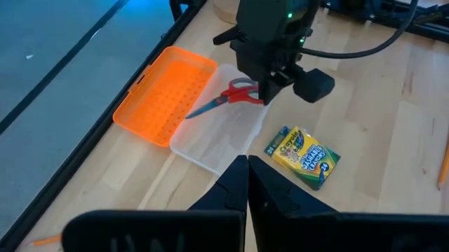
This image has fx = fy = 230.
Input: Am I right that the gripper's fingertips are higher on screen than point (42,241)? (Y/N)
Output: Y.
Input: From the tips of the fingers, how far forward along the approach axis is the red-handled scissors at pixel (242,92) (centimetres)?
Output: About 32.4 centimetres, forward only.
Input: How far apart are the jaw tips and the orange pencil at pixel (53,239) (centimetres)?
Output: My estimate: 44.6 centimetres.
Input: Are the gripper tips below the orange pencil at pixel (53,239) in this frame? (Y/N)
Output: N.
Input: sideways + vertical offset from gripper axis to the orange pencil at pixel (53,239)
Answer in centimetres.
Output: The gripper should go 30.7 centimetres left and 25.5 centimetres down.
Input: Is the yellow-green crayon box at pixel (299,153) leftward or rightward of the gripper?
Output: Right, as far as I can tell.
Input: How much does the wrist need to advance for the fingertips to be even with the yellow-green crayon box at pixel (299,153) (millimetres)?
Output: About 268 millimetres, forward only.
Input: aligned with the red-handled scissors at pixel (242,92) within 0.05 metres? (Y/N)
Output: Y
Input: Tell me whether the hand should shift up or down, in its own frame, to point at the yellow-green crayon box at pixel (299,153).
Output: Go down.
